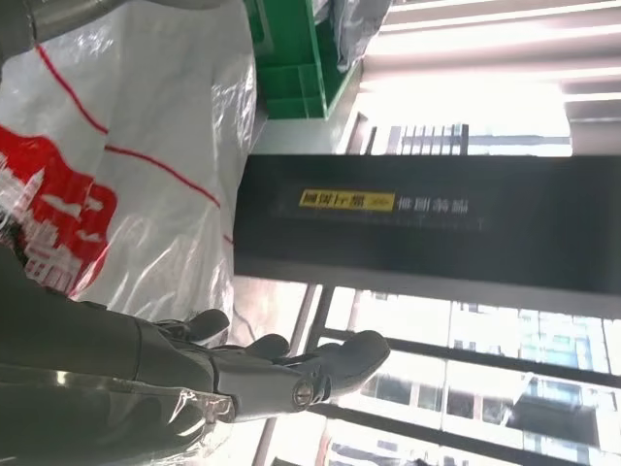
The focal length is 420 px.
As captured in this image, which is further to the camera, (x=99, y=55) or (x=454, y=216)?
(x=454, y=216)

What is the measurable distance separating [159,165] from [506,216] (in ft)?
0.95

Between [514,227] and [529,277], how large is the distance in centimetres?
4.8

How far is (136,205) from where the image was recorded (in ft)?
0.88

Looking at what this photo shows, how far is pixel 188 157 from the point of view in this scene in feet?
0.99

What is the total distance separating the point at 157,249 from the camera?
0.28m

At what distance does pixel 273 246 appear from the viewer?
40.9 centimetres

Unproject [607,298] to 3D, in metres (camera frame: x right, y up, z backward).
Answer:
(0.215, -0.048, -0.321)

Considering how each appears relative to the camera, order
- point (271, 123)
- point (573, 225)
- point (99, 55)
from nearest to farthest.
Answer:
point (99, 55) < point (573, 225) < point (271, 123)

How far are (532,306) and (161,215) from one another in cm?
29.7

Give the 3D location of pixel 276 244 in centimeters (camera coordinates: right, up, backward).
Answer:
(-3.5, -1.1, -41.0)

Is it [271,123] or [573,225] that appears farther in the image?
[271,123]

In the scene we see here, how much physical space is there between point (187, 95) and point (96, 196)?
106 millimetres

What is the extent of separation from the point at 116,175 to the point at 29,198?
5.7 cm

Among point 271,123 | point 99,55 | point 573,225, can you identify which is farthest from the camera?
point 271,123

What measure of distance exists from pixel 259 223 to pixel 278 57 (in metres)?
0.28

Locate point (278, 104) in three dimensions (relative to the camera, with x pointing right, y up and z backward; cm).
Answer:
(-5.0, 19.9, -64.9)

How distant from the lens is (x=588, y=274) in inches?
13.02

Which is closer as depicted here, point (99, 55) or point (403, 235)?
point (99, 55)

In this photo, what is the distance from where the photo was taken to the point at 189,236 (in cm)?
30.2

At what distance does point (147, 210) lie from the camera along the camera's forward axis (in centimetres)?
27.3

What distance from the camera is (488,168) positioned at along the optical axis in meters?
0.41

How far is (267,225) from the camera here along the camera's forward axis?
0.43 meters
